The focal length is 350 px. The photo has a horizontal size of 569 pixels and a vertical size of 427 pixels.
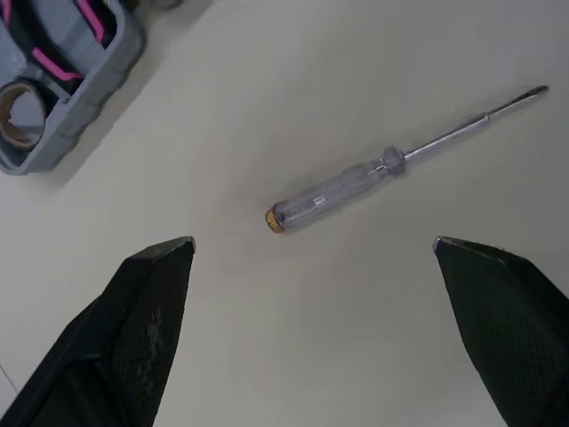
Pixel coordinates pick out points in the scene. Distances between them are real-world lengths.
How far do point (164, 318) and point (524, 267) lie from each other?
76 millimetres

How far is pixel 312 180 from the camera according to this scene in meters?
0.17

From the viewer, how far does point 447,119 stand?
15.1 centimetres

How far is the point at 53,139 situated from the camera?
0.20 m

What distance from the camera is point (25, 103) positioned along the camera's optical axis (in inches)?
8.15

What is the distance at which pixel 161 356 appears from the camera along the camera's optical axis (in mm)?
73

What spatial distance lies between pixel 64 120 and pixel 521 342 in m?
0.23

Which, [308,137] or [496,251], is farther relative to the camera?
[308,137]

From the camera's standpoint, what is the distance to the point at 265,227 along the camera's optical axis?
0.580 ft

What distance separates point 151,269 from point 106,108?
0.549ft

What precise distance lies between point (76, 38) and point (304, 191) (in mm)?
153

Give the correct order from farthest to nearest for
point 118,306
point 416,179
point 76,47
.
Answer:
1. point 76,47
2. point 416,179
3. point 118,306

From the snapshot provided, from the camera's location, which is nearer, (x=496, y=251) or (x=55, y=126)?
(x=496, y=251)

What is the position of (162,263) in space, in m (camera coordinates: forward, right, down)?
(0.076, -0.027, 0.011)

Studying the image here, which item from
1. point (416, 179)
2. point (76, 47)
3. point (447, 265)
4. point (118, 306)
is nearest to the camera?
point (118, 306)

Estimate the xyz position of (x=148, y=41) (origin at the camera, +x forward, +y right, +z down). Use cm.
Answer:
(18.9, -7.5, -9.3)

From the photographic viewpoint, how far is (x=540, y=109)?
0.464ft

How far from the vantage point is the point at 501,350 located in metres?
0.07

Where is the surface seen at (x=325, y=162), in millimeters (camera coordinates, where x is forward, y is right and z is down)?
(167, 19, -24)

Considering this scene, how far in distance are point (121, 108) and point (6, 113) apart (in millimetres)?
77

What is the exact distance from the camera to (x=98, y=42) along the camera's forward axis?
0.617ft

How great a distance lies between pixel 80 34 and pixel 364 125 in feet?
0.54

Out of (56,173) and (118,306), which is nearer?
(118,306)
